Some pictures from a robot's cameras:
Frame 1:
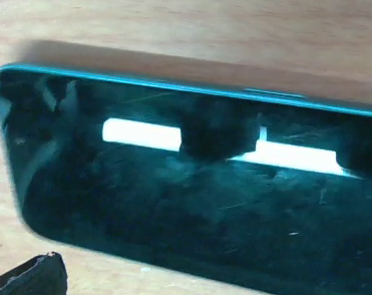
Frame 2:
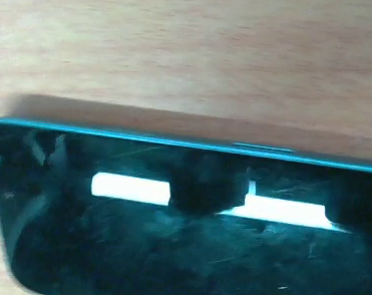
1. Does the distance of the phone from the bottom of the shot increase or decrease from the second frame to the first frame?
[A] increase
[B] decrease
[A]
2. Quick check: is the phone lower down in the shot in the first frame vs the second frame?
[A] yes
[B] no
[B]
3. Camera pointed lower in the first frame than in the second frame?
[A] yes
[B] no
[A]
